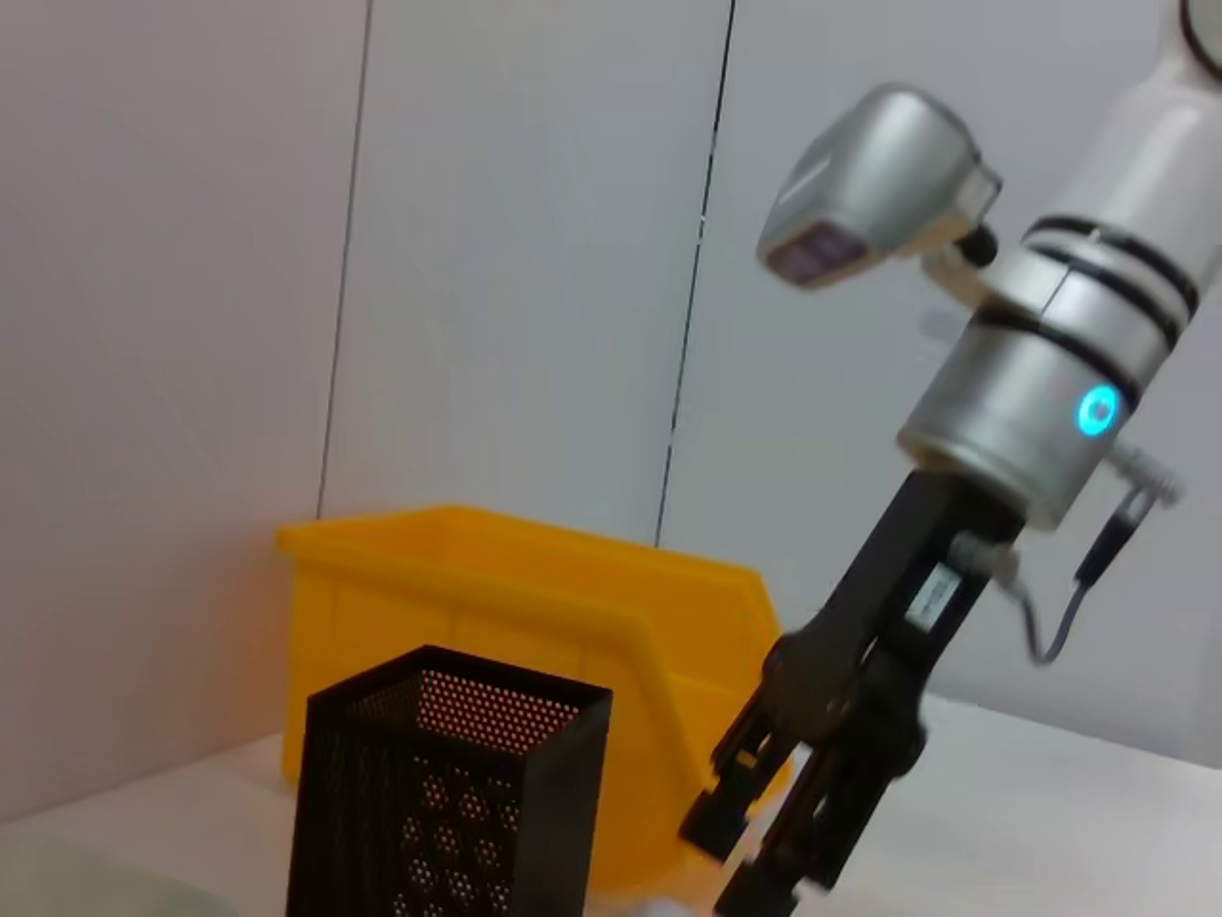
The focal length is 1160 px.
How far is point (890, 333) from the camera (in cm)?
86.8
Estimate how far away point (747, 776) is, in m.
0.384
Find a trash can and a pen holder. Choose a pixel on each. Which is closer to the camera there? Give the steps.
Trash can: pixel (514, 593), depth ≈ 46.4 cm
Pen holder: pixel (442, 803), depth ≈ 32.7 cm
Comparison: 32.7 < 46.4
Closer to the camera: pen holder
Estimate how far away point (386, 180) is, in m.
0.599
